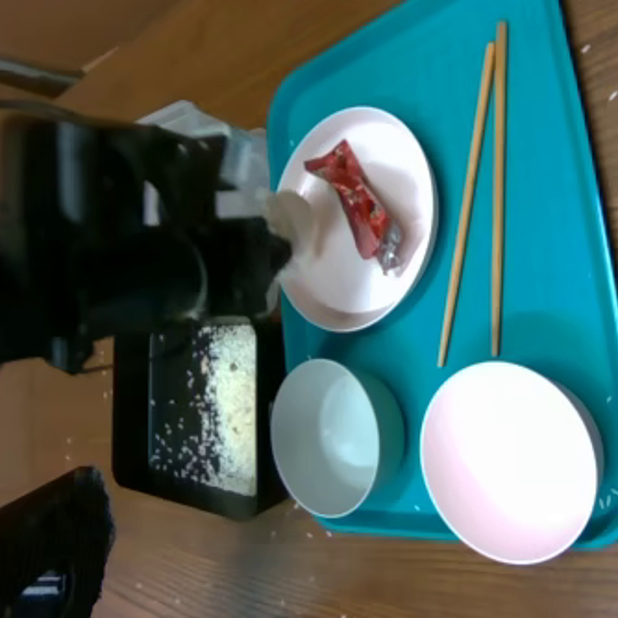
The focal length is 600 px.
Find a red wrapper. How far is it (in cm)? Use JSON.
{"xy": [372, 228], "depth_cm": 45.9}
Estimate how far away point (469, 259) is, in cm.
44.0
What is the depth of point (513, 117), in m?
0.423
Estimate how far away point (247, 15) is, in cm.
64.3
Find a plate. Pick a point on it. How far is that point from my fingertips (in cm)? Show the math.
Where the fingertips would meet: pixel (393, 502), depth: about 9.5 cm
Plate: pixel (345, 295), depth: about 51.1 cm
Ahead = object depth - fingertip depth = 51.1 - 9.5 = 41.6 cm
Right of the fingertips: about -4.2 cm
Down from the fingertips: about -2.4 cm
Total distance = sqrt(ahead^2 + right^2 + down^2) = sqrt(41.6^2 + (-4.2)^2 + (-2.4)^2) = 41.9 cm
